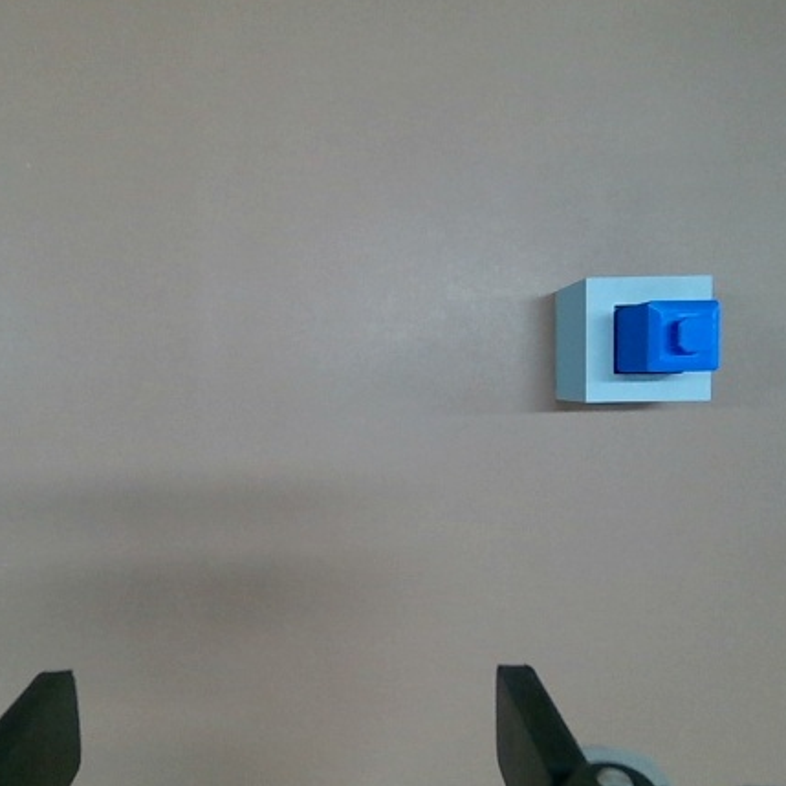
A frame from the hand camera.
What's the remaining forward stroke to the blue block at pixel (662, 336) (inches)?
11.9

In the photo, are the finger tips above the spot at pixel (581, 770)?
yes

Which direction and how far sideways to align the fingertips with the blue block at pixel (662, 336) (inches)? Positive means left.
-8.4

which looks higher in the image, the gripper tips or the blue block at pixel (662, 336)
the blue block at pixel (662, 336)

